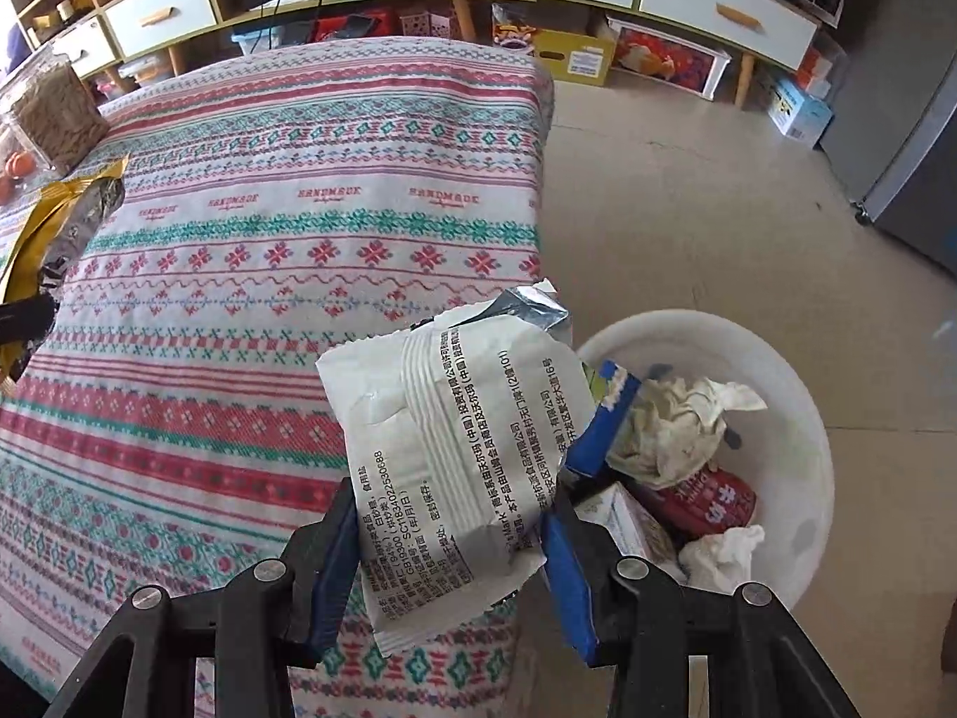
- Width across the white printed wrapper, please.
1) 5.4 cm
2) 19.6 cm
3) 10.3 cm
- 1
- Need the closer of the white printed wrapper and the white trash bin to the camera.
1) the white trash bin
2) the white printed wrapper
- 2
